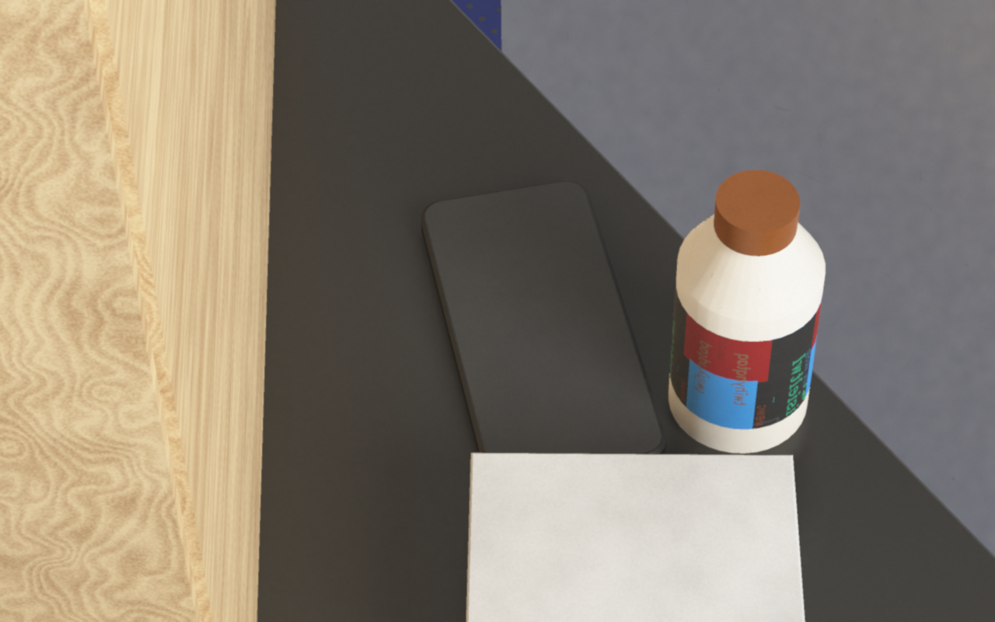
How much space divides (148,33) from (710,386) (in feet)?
1.163

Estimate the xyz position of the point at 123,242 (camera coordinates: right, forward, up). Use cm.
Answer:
(-9.2, 62.3, 1.7)

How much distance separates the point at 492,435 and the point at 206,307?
215 mm

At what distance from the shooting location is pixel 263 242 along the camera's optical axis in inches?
39.97

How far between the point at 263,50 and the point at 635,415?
224mm

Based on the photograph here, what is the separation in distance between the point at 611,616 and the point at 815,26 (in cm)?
63.2

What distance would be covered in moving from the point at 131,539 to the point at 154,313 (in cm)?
9.2

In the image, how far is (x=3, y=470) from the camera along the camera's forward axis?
2.272 feet

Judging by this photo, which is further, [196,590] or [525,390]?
[525,390]

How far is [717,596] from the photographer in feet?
2.880

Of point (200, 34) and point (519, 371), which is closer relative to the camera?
point (200, 34)

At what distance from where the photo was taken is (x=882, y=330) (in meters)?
1.520

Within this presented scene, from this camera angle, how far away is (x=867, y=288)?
59.56 inches

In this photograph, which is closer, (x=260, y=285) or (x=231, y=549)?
(x=231, y=549)

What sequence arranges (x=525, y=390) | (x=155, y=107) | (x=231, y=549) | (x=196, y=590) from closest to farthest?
1. (x=155, y=107)
2. (x=196, y=590)
3. (x=231, y=549)
4. (x=525, y=390)

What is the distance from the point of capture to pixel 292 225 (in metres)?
1.049

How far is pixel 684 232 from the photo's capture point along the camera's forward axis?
1.689 m

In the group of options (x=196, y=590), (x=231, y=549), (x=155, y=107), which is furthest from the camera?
(x=231, y=549)

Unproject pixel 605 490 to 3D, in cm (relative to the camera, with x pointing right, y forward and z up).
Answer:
(3.8, 90.7, -6.4)

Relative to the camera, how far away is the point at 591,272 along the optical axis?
1.020m

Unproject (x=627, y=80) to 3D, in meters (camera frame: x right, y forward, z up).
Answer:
(0.085, 1.660, 0.151)

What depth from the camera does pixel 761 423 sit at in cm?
95.8

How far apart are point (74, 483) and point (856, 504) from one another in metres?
0.360
